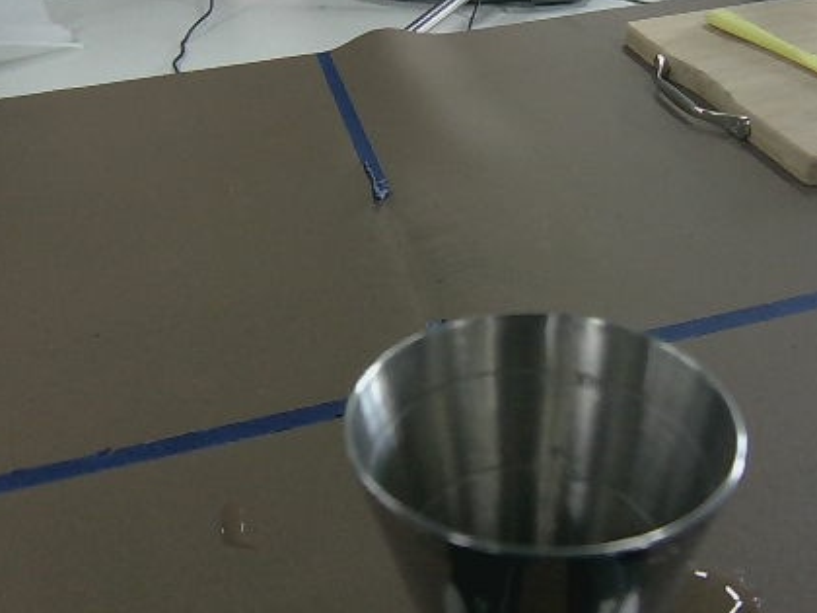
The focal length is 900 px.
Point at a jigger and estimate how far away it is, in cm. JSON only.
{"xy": [567, 501], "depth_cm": 23.2}
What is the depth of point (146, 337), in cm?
39.6
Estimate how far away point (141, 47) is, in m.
1.055
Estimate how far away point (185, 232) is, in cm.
47.1
